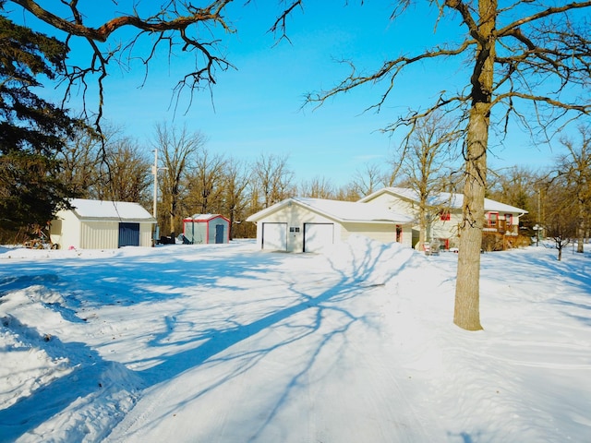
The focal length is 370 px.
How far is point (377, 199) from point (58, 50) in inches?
1197

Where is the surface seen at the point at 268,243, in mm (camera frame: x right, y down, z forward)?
(-2005, 1597, 27281)

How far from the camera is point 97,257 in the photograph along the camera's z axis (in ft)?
64.7

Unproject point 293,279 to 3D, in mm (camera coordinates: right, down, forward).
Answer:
(-83, 2074, 13320)

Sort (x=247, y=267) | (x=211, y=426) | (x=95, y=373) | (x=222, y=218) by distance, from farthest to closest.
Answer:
(x=222, y=218) → (x=247, y=267) → (x=95, y=373) → (x=211, y=426)

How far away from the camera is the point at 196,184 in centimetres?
4297

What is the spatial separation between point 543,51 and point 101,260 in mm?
18659

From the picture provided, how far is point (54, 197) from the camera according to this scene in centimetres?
943

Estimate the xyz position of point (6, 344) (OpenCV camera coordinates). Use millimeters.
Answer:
(-3539, 1507, 4531)

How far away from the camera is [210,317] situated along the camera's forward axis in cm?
775

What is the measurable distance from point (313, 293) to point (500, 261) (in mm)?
14909

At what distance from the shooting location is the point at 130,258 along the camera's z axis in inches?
755

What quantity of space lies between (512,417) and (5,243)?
32780 millimetres

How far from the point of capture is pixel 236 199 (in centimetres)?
4578

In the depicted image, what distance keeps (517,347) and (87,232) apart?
24.8 metres

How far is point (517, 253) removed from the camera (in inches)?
1113

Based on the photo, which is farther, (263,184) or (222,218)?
(263,184)

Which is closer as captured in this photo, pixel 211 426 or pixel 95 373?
pixel 211 426

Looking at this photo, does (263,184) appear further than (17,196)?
Yes

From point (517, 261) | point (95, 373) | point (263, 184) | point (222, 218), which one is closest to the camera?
point (95, 373)

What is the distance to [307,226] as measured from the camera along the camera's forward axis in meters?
25.4

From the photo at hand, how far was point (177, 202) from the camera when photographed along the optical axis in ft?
132

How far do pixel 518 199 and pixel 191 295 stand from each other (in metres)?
44.2
